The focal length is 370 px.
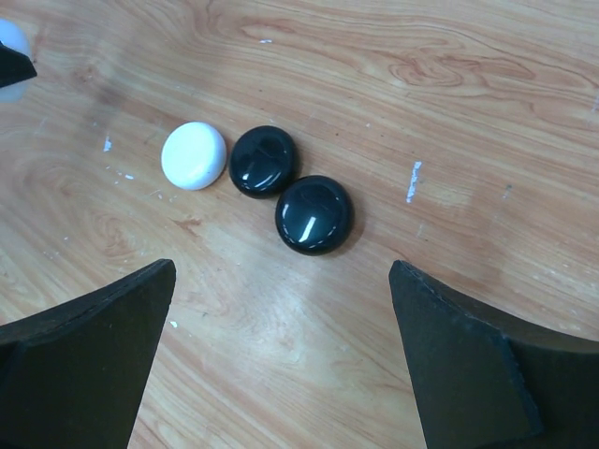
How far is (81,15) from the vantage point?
0.353m

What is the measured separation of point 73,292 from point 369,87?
27.6 centimetres

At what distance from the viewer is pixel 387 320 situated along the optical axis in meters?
0.208

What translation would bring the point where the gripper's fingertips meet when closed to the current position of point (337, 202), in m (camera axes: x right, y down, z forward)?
(0.030, -0.031, 0.062)

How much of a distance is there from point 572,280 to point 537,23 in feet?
0.485

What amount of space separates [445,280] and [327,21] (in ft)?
0.639

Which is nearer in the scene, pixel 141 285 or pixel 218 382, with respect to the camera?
pixel 141 285

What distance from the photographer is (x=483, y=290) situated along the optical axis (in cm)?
19.5

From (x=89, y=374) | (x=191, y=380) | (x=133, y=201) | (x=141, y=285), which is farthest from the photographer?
(x=133, y=201)

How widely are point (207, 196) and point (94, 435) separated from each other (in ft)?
0.617

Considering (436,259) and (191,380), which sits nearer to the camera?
(436,259)

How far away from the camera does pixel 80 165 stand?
31.6cm

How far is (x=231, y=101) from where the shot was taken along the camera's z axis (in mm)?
273

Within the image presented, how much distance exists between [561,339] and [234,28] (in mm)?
295

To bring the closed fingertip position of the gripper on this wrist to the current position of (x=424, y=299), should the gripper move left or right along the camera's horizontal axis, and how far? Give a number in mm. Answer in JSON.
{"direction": "right", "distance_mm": 46}

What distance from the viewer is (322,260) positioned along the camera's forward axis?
22.8 centimetres

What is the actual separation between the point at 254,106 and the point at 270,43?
5.1 cm

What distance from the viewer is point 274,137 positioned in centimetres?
23.4

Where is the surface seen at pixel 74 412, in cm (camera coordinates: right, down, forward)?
(-5.2, 4.5, 8.4)

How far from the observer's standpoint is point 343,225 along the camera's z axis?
209 mm

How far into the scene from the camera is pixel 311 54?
0.258m

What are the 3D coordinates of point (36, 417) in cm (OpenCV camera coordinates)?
(-5.2, 3.9, 7.2)

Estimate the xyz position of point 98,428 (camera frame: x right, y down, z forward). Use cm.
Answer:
(-5.2, 5.5, 9.5)

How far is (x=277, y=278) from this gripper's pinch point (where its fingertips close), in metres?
0.088

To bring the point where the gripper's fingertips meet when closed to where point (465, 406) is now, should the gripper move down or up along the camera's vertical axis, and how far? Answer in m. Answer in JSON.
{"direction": "down", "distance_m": 0.024}

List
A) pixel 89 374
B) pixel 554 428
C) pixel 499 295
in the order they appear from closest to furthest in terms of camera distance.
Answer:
1. pixel 554 428
2. pixel 89 374
3. pixel 499 295

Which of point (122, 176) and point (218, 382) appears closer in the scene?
point (218, 382)
